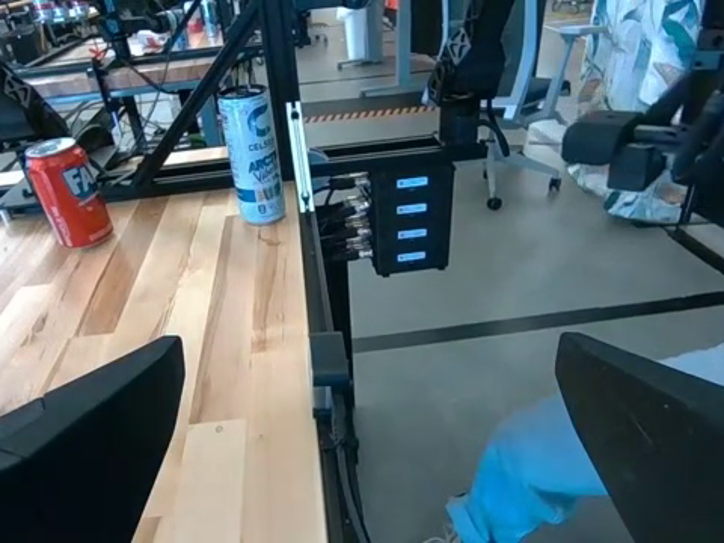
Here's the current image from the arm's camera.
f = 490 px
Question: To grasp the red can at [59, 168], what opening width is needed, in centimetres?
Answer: 6.5 cm

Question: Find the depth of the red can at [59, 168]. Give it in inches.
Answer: 21.5 in

